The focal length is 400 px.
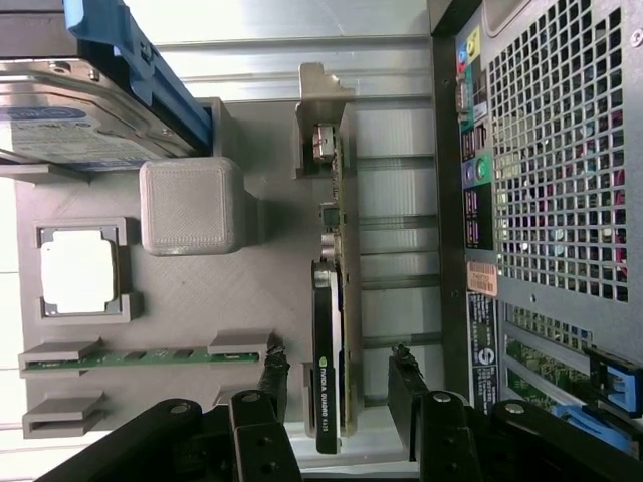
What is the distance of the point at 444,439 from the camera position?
0.273ft

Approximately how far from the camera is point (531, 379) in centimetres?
20.6

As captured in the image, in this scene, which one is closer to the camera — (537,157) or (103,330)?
(537,157)

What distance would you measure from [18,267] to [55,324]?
48 mm

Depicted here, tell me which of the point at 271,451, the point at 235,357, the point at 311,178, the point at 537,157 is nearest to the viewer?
the point at 271,451

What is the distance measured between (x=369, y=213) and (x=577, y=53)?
5.75 inches

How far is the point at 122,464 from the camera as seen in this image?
0.254ft

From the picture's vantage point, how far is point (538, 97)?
0.165 m

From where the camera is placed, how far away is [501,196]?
200 mm

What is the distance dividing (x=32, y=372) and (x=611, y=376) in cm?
28.2

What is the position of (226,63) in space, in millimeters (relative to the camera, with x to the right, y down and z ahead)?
(-62, -120, 258)

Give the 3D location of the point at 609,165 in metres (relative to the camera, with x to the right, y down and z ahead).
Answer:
(0.094, -0.026, 0.127)

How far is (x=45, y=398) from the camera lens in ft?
0.830

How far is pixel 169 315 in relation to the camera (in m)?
0.255

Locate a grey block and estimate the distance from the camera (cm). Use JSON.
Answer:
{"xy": [192, 207], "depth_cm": 11.4}

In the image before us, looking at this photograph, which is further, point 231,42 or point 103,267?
point 231,42

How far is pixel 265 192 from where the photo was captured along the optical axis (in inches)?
10.06

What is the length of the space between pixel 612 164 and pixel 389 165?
14.9cm
